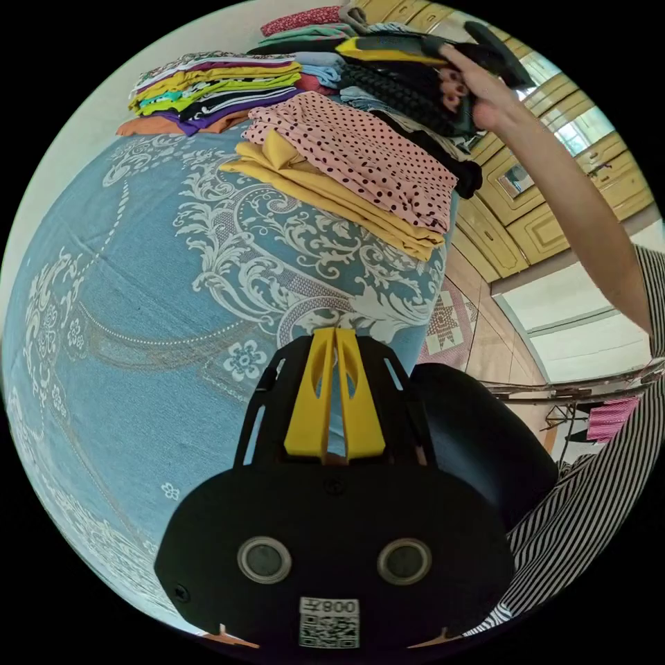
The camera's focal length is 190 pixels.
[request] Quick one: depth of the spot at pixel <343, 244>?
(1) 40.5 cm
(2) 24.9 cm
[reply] (2)
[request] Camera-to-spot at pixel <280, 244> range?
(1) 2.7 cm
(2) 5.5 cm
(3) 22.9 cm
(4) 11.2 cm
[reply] (3)
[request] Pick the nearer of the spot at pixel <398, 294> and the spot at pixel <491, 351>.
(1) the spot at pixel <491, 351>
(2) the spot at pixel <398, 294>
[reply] (2)
